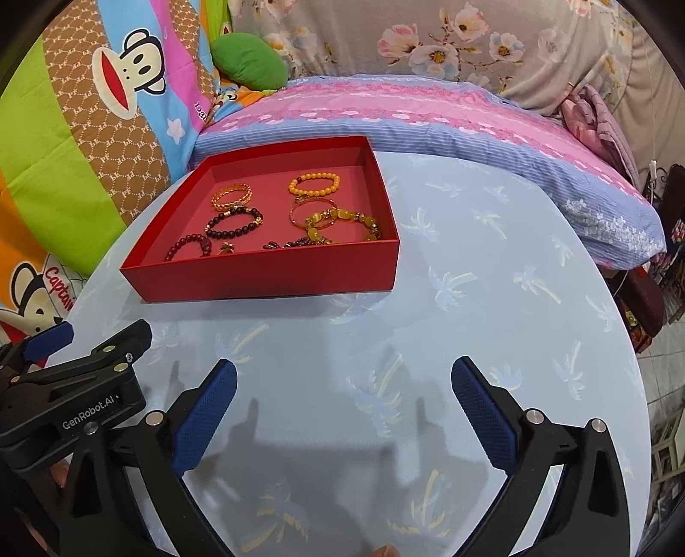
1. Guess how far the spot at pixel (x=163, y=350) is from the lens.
18.0 cm
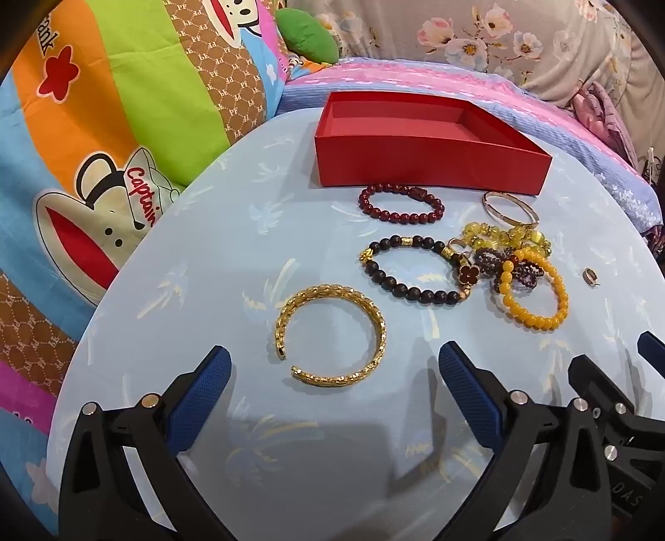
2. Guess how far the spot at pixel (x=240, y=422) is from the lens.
10.3 cm
